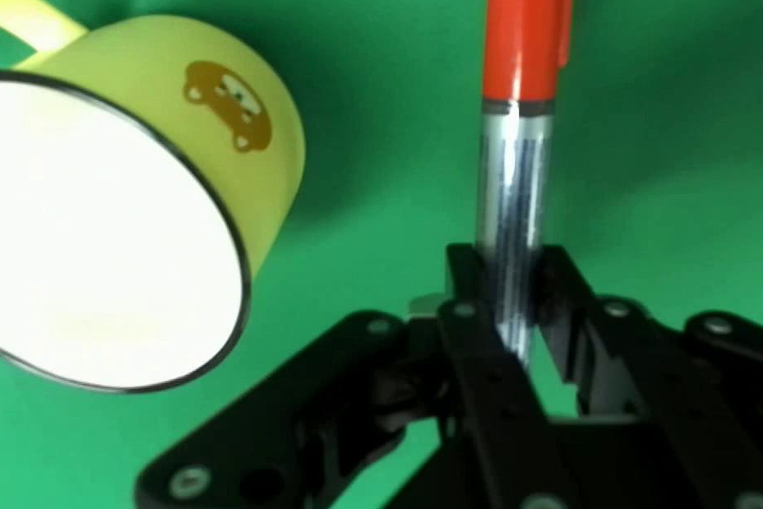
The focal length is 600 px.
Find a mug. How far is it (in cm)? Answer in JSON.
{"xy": [89, 170], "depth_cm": 14.3}
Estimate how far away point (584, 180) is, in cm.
21.6
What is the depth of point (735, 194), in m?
0.212
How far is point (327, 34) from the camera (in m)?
0.200
